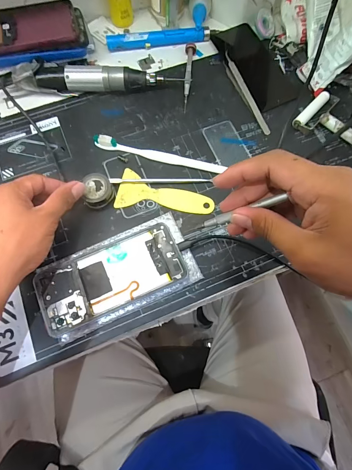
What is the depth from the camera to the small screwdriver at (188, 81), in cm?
41.7
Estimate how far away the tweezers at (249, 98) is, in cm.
40.7
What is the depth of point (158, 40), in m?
0.427
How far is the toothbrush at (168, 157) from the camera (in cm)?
37.2
